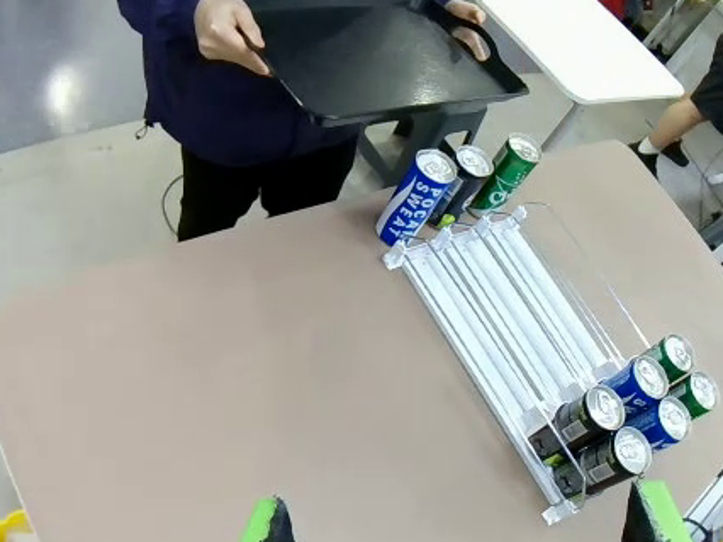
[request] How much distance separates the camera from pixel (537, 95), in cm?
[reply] Its depth is about 281.4 centimetres.
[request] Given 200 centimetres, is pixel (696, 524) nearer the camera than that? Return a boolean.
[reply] true
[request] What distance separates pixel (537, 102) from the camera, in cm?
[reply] Looks like 277.7 centimetres.
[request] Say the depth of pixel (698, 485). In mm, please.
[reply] Depth: 744 millimetres.
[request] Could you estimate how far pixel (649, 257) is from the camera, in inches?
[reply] Maybe 38.6 inches.
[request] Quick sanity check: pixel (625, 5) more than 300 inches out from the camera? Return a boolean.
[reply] false
